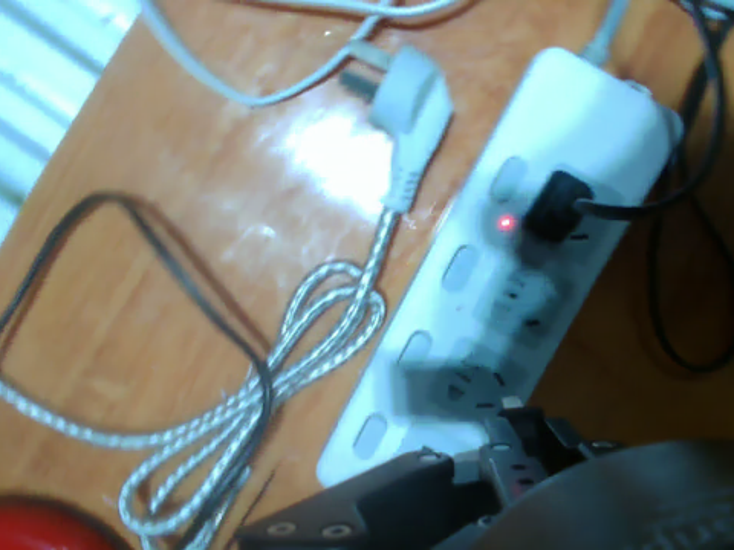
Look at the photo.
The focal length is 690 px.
(1) Find the red light. Give the pixel, then the depth in centimetres.
Solution: (505, 225), 29.1 cm
(2) Check whether the distance from the camera to the point at (656, 49) is below 10 cm.
Solution: No.
(3) Is the point at (8, 523) or is the loose white plug at pixel (415, 107) the farther one from the camera?
Solution: point at (8, 523)
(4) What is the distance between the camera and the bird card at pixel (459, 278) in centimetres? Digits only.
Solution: No bird card in this image.
(5) please estimate depth for the point at (592, 173)
Answer in centimetres. Digits only.
Solution: 28.6
